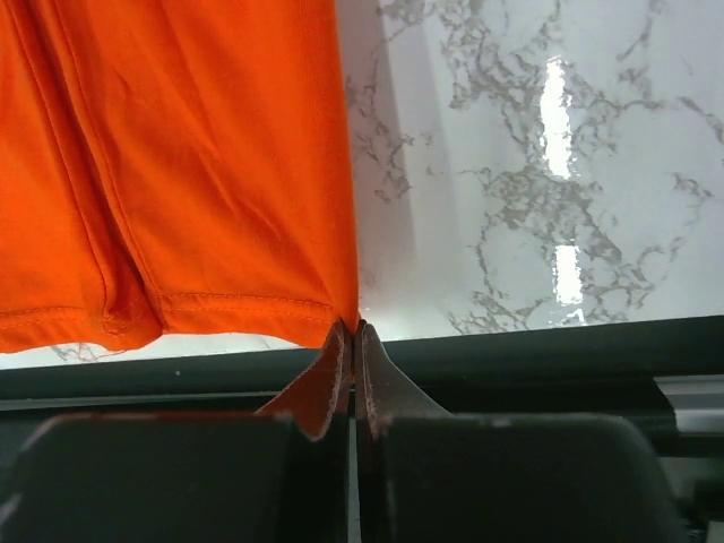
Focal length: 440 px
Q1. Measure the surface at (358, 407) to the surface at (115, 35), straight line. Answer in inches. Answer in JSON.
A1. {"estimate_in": 5.8}

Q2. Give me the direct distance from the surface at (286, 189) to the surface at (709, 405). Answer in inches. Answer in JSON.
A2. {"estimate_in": 6.6}

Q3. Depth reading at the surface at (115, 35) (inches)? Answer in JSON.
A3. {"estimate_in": 5.8}

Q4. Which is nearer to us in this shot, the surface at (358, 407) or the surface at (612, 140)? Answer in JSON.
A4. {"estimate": "surface at (358, 407)"}

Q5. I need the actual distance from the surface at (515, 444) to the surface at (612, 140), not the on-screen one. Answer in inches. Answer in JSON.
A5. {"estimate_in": 4.9}

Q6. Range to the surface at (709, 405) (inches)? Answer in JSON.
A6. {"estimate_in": 6.2}

